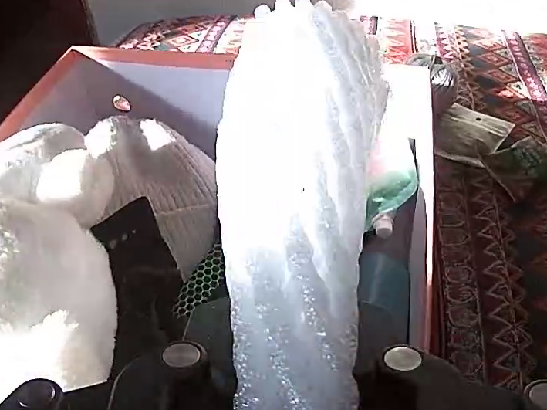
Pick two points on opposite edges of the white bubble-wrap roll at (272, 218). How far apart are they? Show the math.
Real size ≈ 3.2 cm
Edge pixels: (218, 214), (365, 227)
Size in pixels = √((365 − 218)² + (227 − 214)²) = 148 px
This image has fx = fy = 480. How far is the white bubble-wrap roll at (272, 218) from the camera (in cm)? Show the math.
Depth = focal length × real size / size in pixels = 480 × 3.2 / 148 = 10.4 cm
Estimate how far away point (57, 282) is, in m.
0.157
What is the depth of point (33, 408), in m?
0.063
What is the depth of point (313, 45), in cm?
11.7
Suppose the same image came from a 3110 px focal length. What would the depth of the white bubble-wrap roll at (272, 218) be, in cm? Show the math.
Depth = focal length × real size / size in pixels = 3110 × 3.2 / 148 = 67.2 cm
